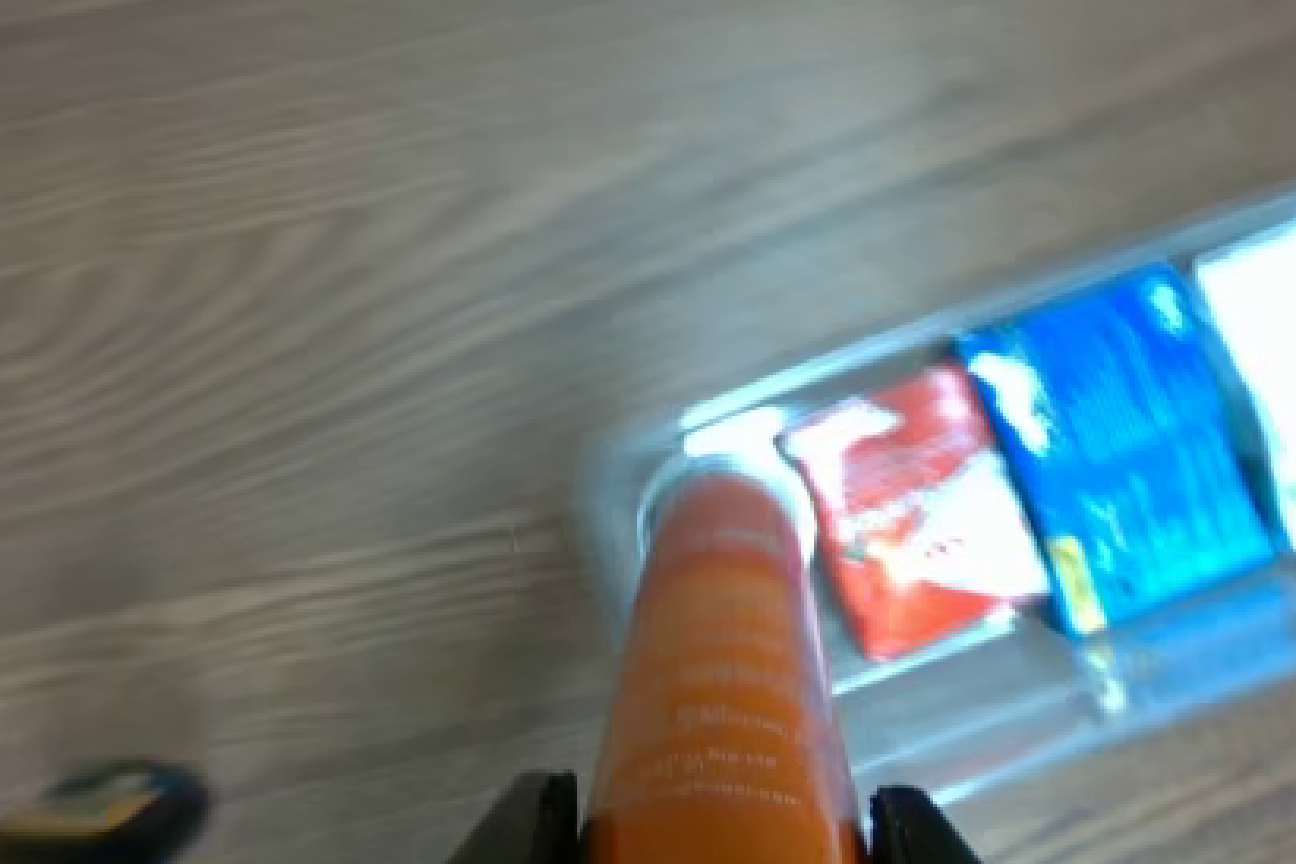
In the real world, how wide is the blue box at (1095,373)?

approximately 0.08 metres

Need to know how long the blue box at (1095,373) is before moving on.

approximately 0.11 metres

